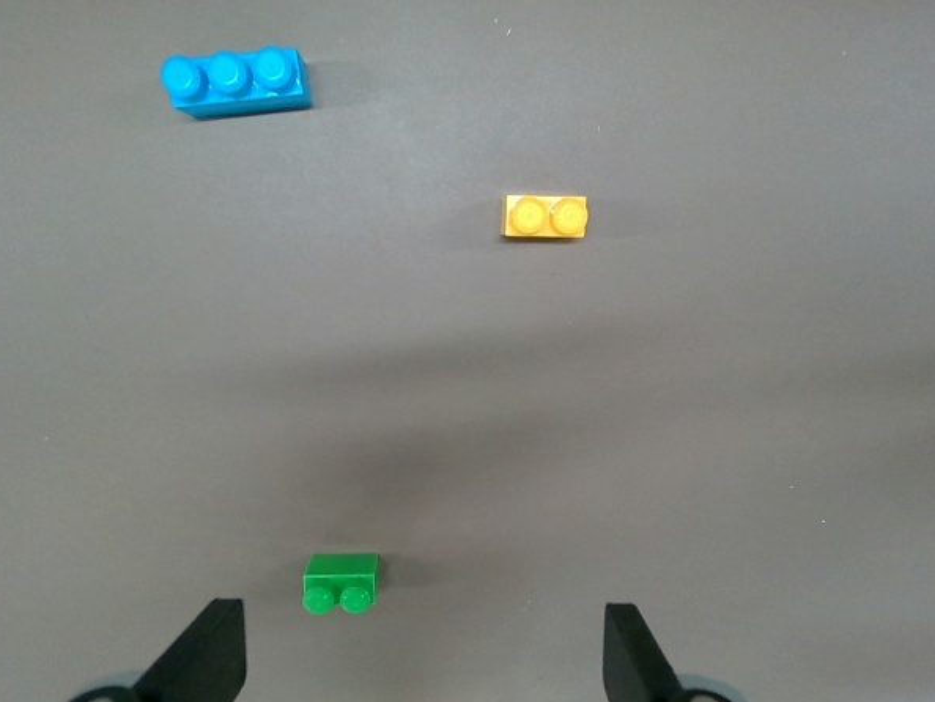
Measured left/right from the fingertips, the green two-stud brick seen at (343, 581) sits 10 cm left.
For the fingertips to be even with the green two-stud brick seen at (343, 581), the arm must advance 37 cm.
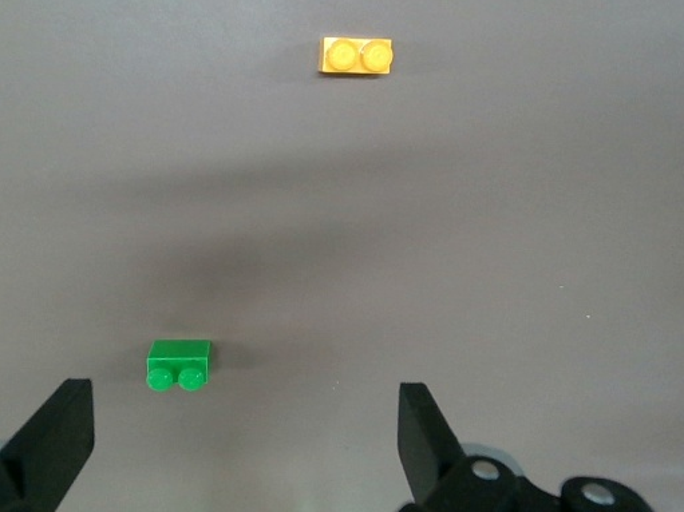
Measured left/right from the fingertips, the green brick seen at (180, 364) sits 10 cm left.
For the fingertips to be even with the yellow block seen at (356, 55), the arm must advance 31 cm.
